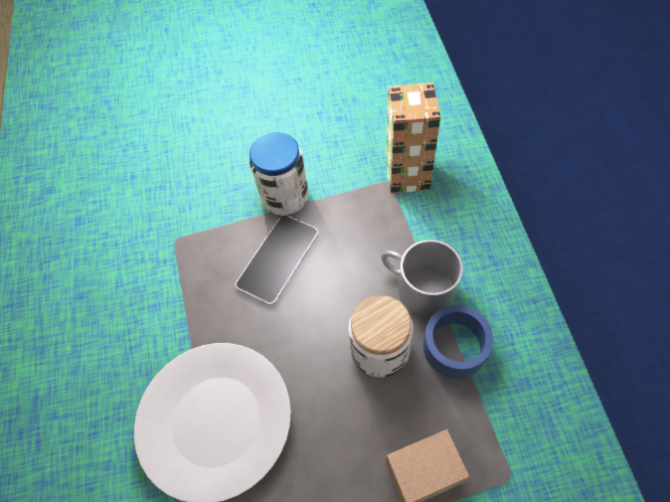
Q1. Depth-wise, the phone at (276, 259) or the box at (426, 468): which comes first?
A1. the box

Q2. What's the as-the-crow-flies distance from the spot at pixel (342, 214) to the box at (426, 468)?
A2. 44.3 cm

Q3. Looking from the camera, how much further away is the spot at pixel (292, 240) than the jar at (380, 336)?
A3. 19.8 cm

